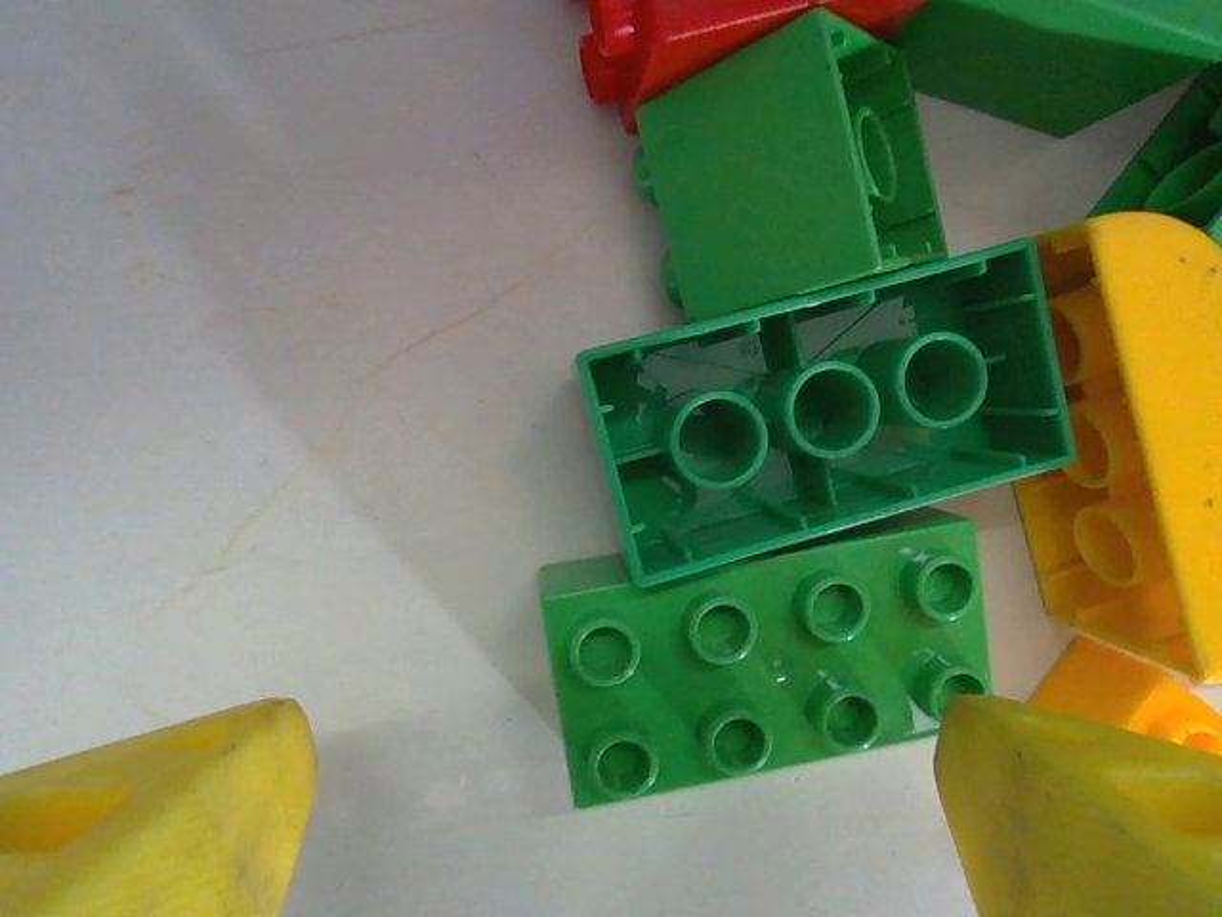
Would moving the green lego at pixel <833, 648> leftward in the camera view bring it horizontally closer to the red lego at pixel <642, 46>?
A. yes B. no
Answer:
A.
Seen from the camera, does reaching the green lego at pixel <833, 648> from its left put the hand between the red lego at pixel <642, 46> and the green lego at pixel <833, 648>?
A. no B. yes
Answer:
B.
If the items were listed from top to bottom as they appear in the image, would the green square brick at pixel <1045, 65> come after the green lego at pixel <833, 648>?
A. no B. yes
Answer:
A.
